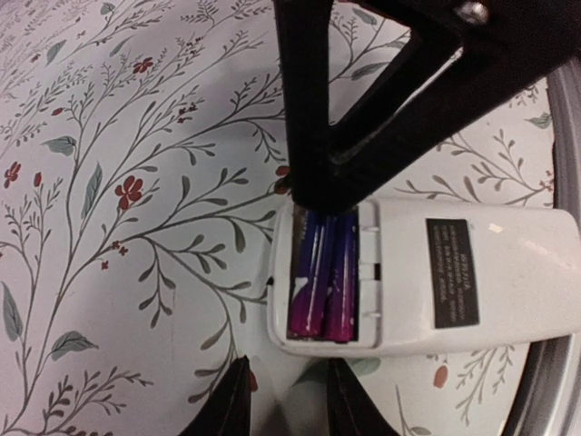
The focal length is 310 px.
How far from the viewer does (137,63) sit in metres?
0.160

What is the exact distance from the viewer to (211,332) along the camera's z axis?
0.335 feet

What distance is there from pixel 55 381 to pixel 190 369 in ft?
0.215

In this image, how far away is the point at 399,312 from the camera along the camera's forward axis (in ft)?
0.283

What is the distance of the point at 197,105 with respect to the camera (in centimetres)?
14.3

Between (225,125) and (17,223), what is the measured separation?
4.88 inches

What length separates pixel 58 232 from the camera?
0.118 m

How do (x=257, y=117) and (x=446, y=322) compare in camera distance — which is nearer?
(x=446, y=322)

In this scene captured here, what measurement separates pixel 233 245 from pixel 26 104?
19.2 centimetres

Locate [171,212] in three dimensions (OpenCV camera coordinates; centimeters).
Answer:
(-4.8, -0.1, 12.1)

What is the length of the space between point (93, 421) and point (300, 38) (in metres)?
0.145

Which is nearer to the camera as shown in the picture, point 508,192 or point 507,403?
point 507,403

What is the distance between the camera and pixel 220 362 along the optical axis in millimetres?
98

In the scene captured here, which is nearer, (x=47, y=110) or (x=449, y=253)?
(x=449, y=253)

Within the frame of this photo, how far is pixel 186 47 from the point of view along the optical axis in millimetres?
163

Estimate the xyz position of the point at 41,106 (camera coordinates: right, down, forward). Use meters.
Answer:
(-0.165, -0.072, 0.153)

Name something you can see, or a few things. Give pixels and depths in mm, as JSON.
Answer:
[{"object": "remote control", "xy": [518, 272], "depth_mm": 88}]

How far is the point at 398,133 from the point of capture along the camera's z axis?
69mm
